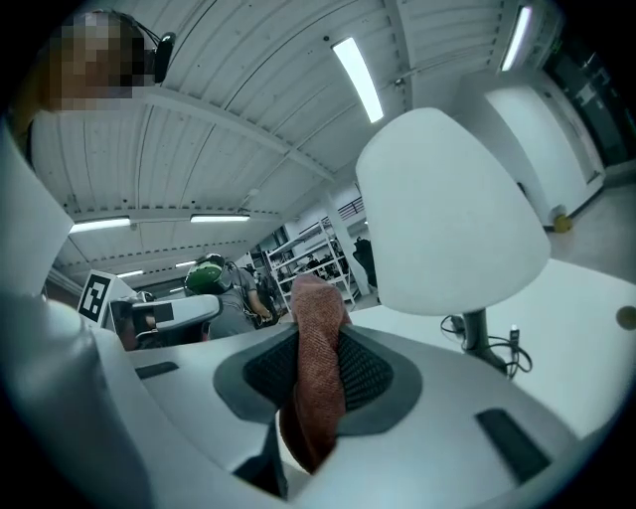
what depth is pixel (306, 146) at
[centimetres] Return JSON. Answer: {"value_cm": 224}
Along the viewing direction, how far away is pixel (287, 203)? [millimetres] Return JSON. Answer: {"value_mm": 3966}
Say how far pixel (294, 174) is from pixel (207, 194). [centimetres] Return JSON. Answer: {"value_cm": 172}
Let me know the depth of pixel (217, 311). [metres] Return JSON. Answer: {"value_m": 0.16}
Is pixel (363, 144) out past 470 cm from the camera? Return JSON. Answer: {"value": false}
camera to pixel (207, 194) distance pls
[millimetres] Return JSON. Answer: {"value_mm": 2244}
